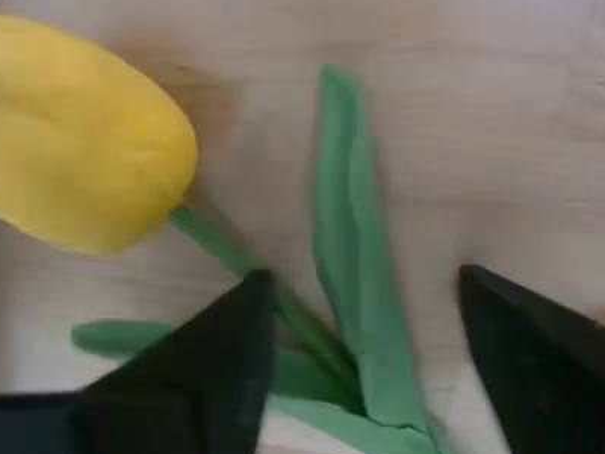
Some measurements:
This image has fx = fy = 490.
Would the orange tulip at pixel (46,132) be in the half of this photo touching the neighbouring image if the neighbour went on the left?
yes
If you stood in front of the camera, facing it, which way, right or left, would you turn your head to look straight at the orange tulip at pixel (46,132)?
right
